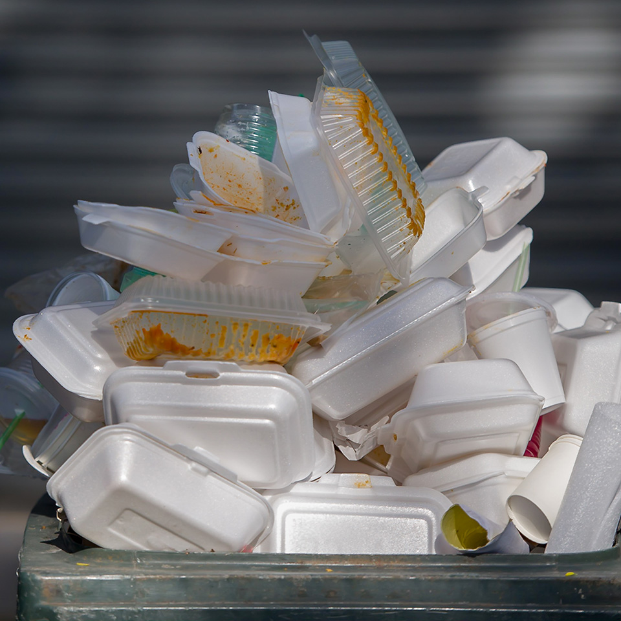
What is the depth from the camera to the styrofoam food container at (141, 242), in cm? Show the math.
Edge pixels: (75, 211), (222, 261)
Actual size across the line of sight ≈ 13.5 cm
Apparent size = √((222 - 75)² + (261 - 211)²) = 155 px
Focal length ≈ 3930 px
Distance = focal length × actual size / apparent size = 3930 × 13.5 / 155 = 342.3 cm
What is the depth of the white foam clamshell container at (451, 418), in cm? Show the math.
Edge pixels: (382, 429), (543, 401)
Actual size across the line of sight ≈ 14.2 cm
Apparent size = √((543 - 382)² + (429 - 401)²) = 163 px
Distance = focal length × actual size / apparent size = 3930 × 14.2 / 163 = 342.4 cm
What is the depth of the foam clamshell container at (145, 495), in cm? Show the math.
Edge pixels: (65, 463), (257, 543)
Actual size across the line of sight ≈ 17.6 cm
Apparent size = √((257 - 65)² + (543 - 463)²) = 208 px
Distance = focal length × actual size / apparent size = 3930 × 17.6 / 208 = 332.5 cm
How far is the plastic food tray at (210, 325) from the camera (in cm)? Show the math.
Edge pixels: (93, 320), (329, 326)
Actual size across the line of sight ≈ 20.4 cm
Apparent size = √((329 - 93)² + (326 - 320)²) = 236 px
Distance = focal length × actual size / apparent size = 3930 × 20.4 / 236 = 339.7 cm
